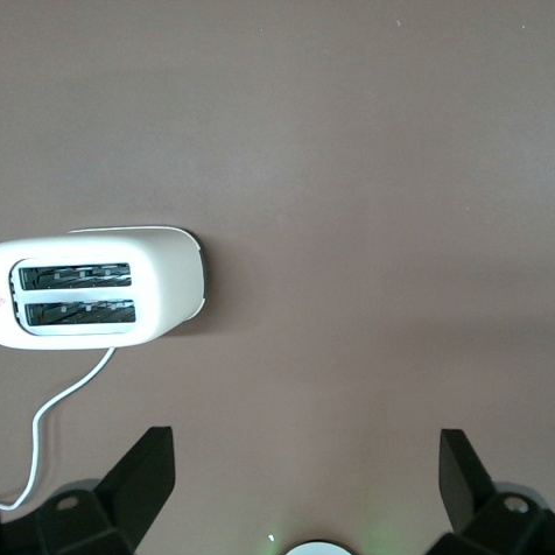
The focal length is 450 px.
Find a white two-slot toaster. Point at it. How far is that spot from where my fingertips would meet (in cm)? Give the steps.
Where the fingertips would meet: at (306, 455), depth ≈ 16.4 cm
White two-slot toaster: at (86, 292), depth ≈ 53.5 cm
Ahead = object depth − fingertip depth = 53.5 − 16.4 = 37.1 cm
Right of the fingertips ≈ -28.5 cm
Down from the fingertips ≈ -5.4 cm
Total distance = √(ahead² + right² + down²) = √(37.1² + (-28.5)² + (-5.4)²) = 47.1 cm
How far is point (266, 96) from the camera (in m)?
0.611
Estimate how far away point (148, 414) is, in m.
0.698
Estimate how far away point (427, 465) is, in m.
0.695
